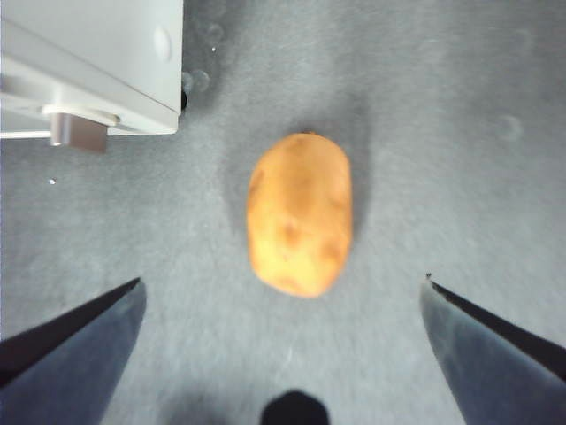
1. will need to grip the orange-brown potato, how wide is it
6.2 centimeters
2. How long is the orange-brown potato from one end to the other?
9.4 centimeters
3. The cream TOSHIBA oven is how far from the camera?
17.1 centimeters
